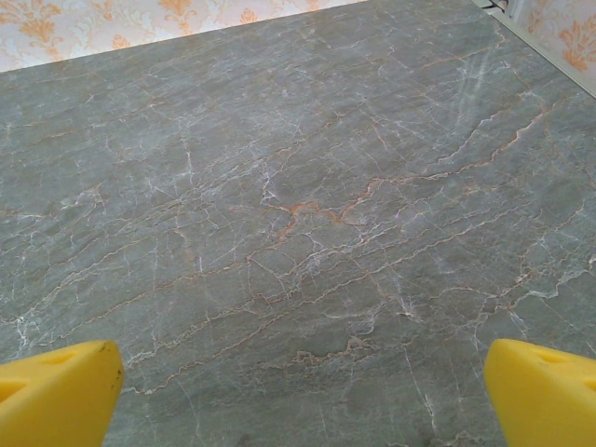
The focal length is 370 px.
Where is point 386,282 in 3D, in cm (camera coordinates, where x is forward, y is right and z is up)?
(17.4, 4.0, -3.0)

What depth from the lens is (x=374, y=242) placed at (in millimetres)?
189

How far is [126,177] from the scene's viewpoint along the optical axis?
24.3 cm

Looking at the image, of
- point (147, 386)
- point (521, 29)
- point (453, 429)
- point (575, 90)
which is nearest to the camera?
point (453, 429)

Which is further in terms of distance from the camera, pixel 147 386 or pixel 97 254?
pixel 97 254

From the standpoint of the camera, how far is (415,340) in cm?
15.6

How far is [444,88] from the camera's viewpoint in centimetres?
26.6

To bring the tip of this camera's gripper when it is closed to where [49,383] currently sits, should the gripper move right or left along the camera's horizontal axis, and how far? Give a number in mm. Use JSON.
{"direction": "left", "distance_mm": 49}

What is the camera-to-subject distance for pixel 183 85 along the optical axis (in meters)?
0.31

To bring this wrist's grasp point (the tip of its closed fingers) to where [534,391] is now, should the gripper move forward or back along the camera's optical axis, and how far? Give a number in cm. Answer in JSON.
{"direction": "back", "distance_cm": 1.7}

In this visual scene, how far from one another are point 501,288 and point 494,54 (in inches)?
8.39

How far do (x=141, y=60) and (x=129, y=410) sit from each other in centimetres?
31.6

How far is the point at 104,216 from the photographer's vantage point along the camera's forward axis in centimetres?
22.3

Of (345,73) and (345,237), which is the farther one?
(345,73)

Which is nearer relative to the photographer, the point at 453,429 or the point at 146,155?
the point at 453,429

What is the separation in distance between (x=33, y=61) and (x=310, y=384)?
0.44 metres

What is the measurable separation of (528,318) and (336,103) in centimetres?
18.6

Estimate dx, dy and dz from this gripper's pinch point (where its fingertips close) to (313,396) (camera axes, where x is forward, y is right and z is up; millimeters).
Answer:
(53, 4, -36)

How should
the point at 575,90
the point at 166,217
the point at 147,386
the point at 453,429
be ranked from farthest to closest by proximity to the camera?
the point at 575,90, the point at 166,217, the point at 147,386, the point at 453,429

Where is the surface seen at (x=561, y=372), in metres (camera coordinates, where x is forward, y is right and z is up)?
(0.072, 0.052, -0.030)

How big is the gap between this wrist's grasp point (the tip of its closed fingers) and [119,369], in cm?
4.8

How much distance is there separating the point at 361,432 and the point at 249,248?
0.334 ft

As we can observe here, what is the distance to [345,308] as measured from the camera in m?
0.17

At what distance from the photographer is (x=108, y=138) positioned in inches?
10.80

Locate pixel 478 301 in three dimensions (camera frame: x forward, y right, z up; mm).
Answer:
(163, 80, -36)

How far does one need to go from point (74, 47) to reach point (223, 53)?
17.9 cm

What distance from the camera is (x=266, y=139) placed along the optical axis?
0.825 ft
